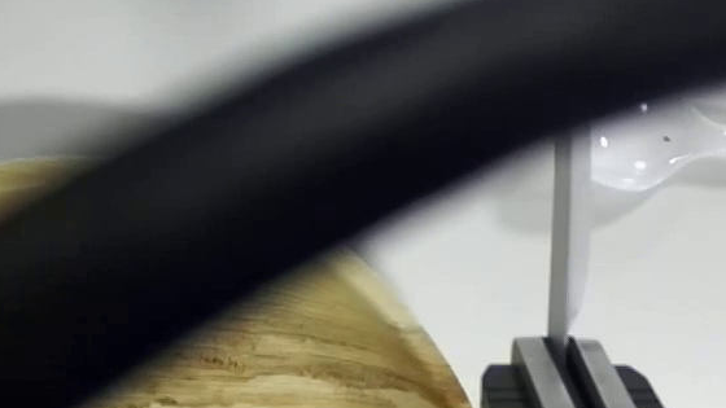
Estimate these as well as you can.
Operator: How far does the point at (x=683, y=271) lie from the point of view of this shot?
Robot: The camera is 12 in from the point at (x=683, y=271).
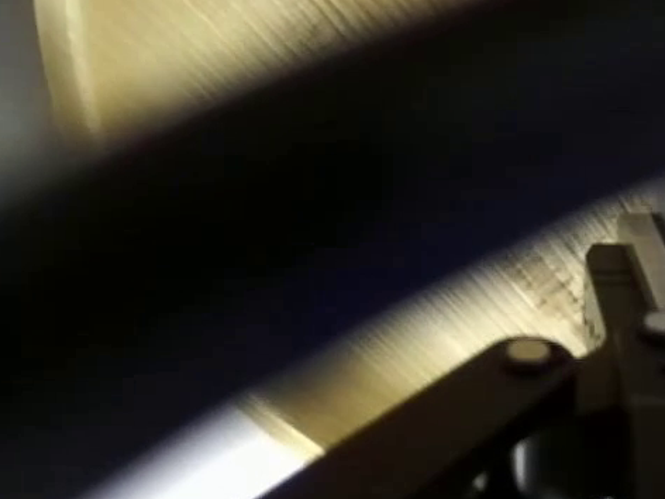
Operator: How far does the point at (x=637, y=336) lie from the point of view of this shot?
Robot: The camera is 5 in from the point at (x=637, y=336).
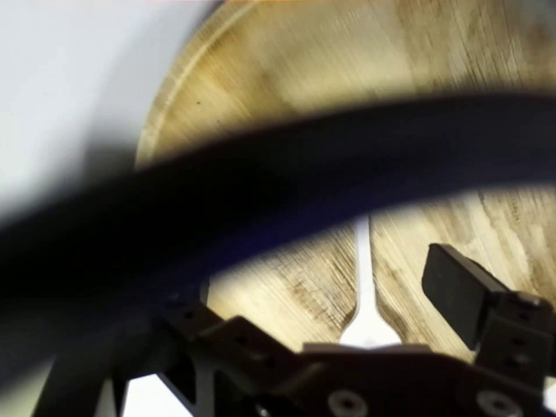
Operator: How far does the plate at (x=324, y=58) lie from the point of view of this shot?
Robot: The camera is 8 in from the plate at (x=324, y=58).
